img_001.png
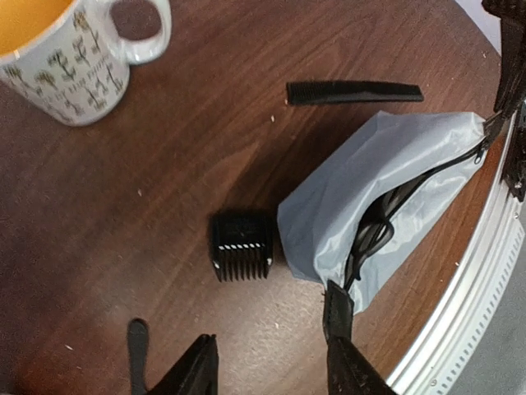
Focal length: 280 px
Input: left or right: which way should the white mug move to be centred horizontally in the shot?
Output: right
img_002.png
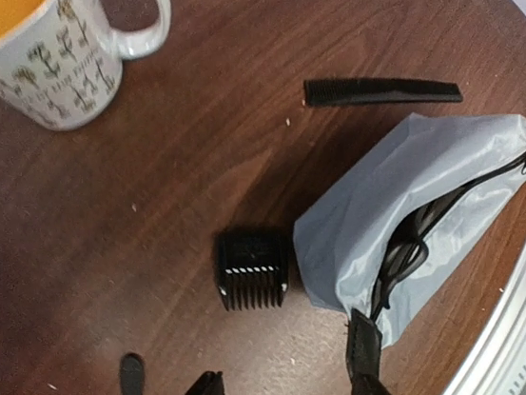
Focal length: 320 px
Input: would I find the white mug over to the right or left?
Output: left
